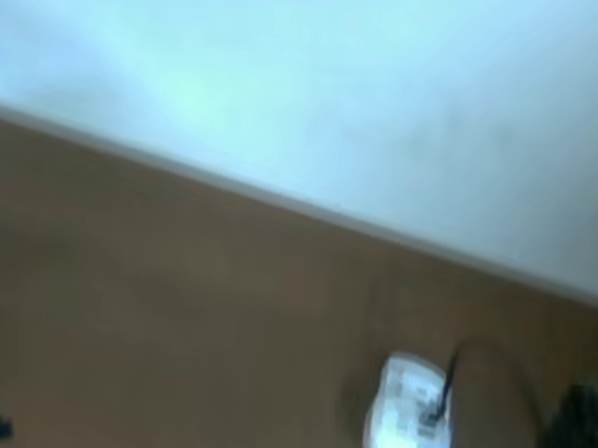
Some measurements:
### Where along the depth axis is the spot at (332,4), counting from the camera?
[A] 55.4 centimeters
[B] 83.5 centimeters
[A] 55.4 centimeters

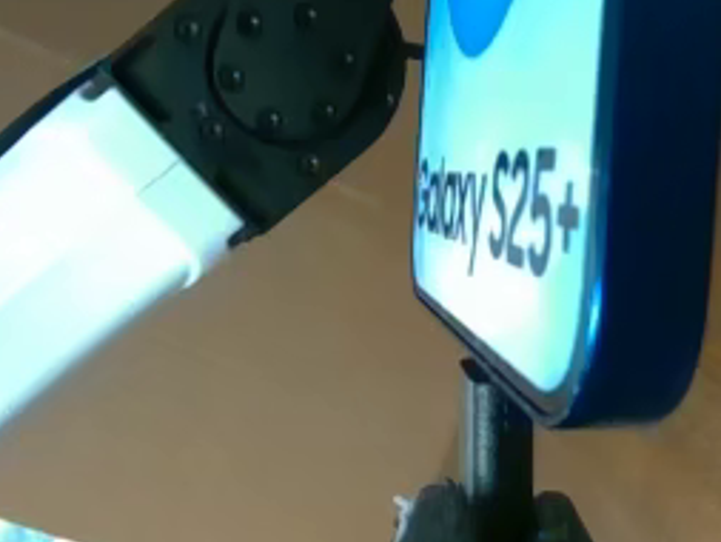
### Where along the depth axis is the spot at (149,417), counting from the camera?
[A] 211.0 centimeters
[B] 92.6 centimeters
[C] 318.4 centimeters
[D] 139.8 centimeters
[B] 92.6 centimeters

